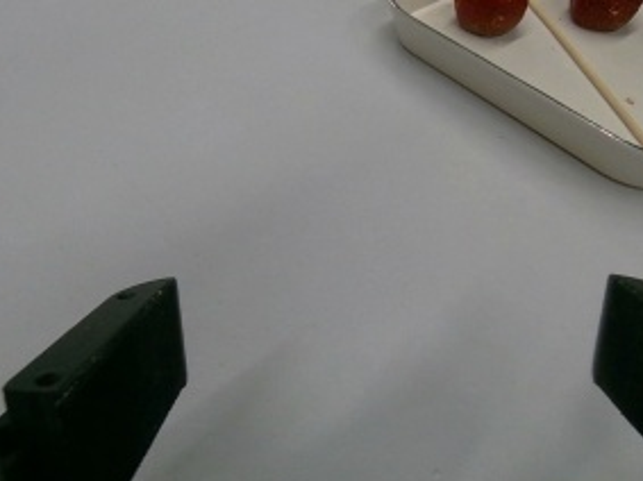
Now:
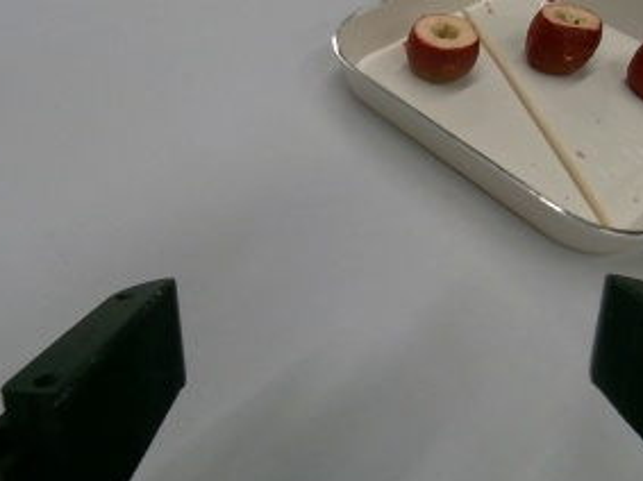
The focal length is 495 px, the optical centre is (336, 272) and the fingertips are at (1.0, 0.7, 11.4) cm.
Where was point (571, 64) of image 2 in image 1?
[617, 19]
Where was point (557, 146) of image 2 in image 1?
[607, 93]
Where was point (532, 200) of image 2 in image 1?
[592, 134]
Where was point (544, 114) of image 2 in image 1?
[591, 65]
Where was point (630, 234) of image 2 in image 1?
out of view
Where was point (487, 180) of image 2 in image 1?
[543, 120]
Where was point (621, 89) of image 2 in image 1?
out of view
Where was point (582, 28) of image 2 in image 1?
out of view
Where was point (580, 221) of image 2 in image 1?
[642, 150]
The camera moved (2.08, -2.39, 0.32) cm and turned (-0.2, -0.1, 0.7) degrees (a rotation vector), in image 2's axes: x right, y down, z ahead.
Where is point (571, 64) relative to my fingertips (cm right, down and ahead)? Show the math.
In image 1: (617, 19)
Lens distortion: small
Corrected for the turn = (617, 19) rotated by (0.2, 0.1, -0.7) degrees = (616, 13)
Shift in y = 13 - 64 = -51 px
Pixels from centre = 13 - 272 = -259 px
Depth = (focal length * move down - pixels from centre * move ahead) / shift = (495 * (-2.39) - (-259) * 0.32) / (-51) = (-1183.05 - (-82.88)) / (-51) = -1100.17 / (-51) = 21.6 cm
Right of the camera = (x - centre x) * depth / focal length = (571 - 336) * 21.6 / 495 = 10.3 cm
Down from the camera = (y - centre y) * depth / focal length = (64 - 272) * 21.6 / 495 = -9.1 cm
From the fingertips = (right, down, depth) - fingertips = (10.3, -9.1, 21.6) - (1.0, 0.7, 11.4) = (9.3, -9.8, 10.2) cm
Would closing now pinch that exact spot? no
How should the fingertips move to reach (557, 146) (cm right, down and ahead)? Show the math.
In image 1: (607, 93)
Lens distortion: small
Corrected for the turn = (607, 93) rotated by (0.2, 0.1, -0.7) degrees = (606, 88)
Shift in y = 88 - 146 = -58 px
Pixels from centre = 88 - 272 = -184 px
Depth = (focal length * move down - pixels from centre * move ahead) / shift = (495 * (-2.39) - (-184) * 0.32) / (-58) = (-1183.05 - (-58.88)) / (-58) = -1124.17 / (-58) = 19.4 cm
Right of the camera = (x - centre x) * depth / focal length = (557 - 336) * 19.4 / 495 = 8.7 cm
Down from the camera = (y - centre y) * depth / focal length = (146 - 272) * 19.4 / 495 = -4.9 cm
From the fingertips = (right, down, depth) - fingertips = (8.7, -4.9, 19.4) - (1.0, 0.7, 11.4) = (7.7, -5.6, 8.0) cm
Would closing now pinch that exact spot? no
